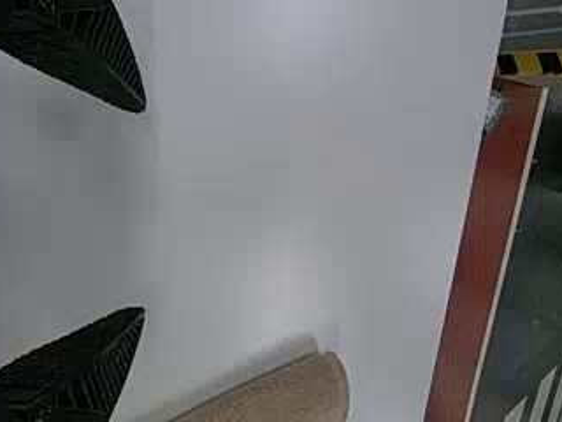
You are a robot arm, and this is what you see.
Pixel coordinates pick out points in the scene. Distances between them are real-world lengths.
The vector from the spot at pixel x=445, y=247 to the spot at pixel x=187, y=50 has a length of 14.2 inches.
The depth at the spot at pixel x=445, y=247 is 17.3 inches.
Of the spot at pixel x=20, y=185 and the spot at pixel x=445, y=48, the more remote from the camera is the spot at pixel x=445, y=48.
